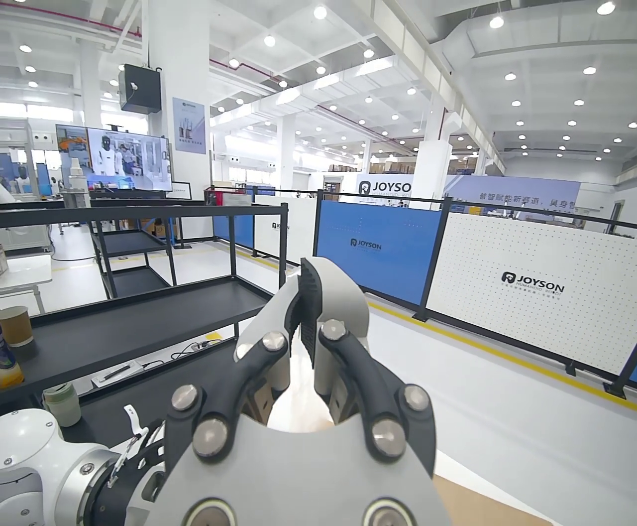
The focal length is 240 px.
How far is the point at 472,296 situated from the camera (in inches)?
78.38

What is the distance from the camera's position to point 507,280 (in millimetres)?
1811

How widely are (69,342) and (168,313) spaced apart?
238 mm

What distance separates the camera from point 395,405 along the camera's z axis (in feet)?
0.214

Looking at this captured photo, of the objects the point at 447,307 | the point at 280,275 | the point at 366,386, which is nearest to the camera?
the point at 366,386

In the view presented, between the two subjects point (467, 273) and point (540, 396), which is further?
point (467, 273)

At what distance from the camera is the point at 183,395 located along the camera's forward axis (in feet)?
0.217

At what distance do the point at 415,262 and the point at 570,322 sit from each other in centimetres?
117.1

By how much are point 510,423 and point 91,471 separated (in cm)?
187.8

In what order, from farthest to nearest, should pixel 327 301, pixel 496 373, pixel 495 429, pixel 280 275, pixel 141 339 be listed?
1. pixel 496 373
2. pixel 495 429
3. pixel 280 275
4. pixel 141 339
5. pixel 327 301

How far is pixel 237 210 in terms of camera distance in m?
0.680

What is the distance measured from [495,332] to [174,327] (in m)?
2.306

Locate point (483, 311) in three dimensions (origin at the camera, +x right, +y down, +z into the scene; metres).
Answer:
(1.457, 0.412, 1.952)

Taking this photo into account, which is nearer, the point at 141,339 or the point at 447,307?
the point at 141,339

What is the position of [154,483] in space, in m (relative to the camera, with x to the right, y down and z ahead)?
(-0.137, 0.197, 0.205)

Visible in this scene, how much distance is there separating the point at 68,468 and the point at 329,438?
29.4 centimetres

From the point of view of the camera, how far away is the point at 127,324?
26.93 inches

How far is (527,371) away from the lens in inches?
65.97

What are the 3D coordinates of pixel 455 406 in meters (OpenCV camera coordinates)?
(0.877, 0.858, 1.394)

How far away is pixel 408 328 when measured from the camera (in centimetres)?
215.7

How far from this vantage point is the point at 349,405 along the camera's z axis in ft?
0.247

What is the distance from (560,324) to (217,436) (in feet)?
8.087
